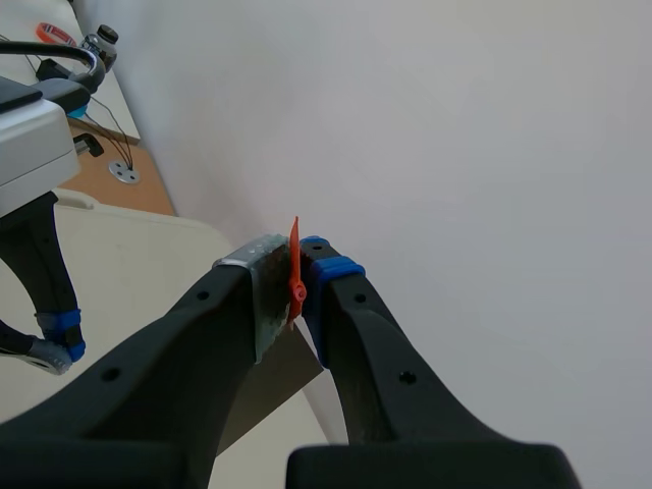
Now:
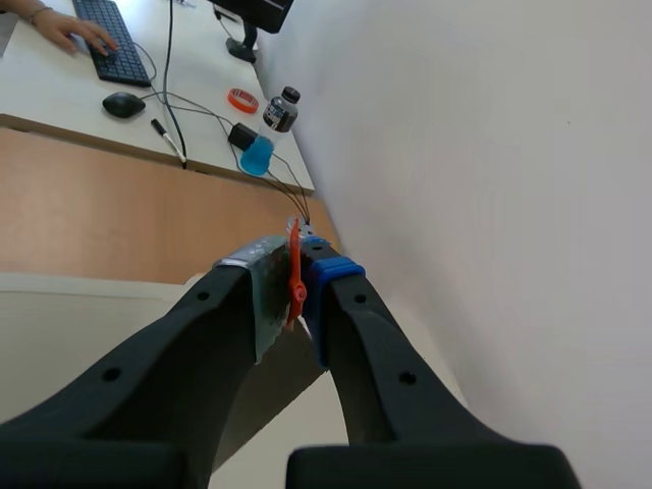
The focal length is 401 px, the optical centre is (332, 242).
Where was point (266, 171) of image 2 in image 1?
[84, 114]
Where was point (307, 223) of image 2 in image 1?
[129, 169]
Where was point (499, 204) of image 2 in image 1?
[296, 146]
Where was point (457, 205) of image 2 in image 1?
[266, 149]
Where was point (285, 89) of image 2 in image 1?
[101, 27]
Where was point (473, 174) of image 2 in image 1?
[277, 122]
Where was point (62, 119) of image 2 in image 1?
out of view
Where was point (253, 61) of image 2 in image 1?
[71, 1]
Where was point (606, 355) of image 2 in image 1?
[364, 257]
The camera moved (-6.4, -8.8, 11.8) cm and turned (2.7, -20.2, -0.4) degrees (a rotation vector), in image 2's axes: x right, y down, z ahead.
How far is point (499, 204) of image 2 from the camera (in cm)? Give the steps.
Same point in image 1: (296, 146)
Lens distortion: small
Without the rotation = (296, 146) rotated by (-2.7, 20.2, 0.4) degrees = (440, 164)
Shift in x = 440 - 499 = -59 px
Pixels from centre = 440 - 332 = 108 px
Depth = (focal length * move right - pixels from centre * move ahead) / shift = (401 * (-6.4) - 108 * 11.8) / (-59) = (-2566.4 - 1274.4) / (-59) = -3840.8 / (-59) = 65.1 cm
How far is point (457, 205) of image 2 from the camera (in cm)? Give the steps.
Same point in image 1: (266, 149)
Lens distortion: small
Without the rotation = (266, 149) rotated by (-2.7, 20.2, 0.4) degrees = (409, 169)
Shift in x = 409 - 457 = -48 px
Pixels from centre = 409 - 332 = 77 px
Depth = (focal length * move right - pixels from centre * move ahead) / shift = (401 * (-6.4) - 77 * 11.8) / (-48) = (-2566.4 - 908.6) / (-48) = -3475 / (-48) = 72.4 cm
